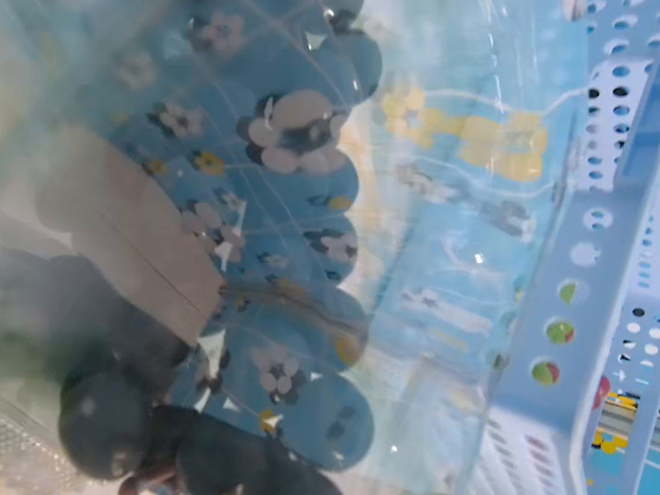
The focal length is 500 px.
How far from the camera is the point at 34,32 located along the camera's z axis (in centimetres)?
9.5

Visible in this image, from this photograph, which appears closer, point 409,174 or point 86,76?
point 86,76

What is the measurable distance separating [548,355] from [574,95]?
0.393ft

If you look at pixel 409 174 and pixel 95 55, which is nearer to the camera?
pixel 95 55

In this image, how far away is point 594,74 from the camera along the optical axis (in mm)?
255

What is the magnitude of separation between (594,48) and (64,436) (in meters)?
0.270

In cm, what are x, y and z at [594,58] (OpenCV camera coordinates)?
(11.3, -7.9, 26.1)

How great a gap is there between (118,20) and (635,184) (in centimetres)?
18.3

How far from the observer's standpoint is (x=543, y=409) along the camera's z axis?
177mm

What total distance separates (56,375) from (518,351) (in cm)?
15.5

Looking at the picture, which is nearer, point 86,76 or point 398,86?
point 86,76

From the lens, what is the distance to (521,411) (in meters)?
0.181

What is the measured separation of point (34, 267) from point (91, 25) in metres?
0.053

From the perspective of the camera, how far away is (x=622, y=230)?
20.1 centimetres

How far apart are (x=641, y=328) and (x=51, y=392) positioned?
0.519 m

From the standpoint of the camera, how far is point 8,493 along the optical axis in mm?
101

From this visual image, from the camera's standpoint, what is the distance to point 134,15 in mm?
114

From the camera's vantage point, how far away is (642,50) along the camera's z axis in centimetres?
24.9

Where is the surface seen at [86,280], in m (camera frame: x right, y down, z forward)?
(-0.059, 0.007, 0.112)

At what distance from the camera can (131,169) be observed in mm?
117

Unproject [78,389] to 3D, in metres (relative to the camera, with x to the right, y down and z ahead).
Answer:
(-0.058, 0.031, 0.106)
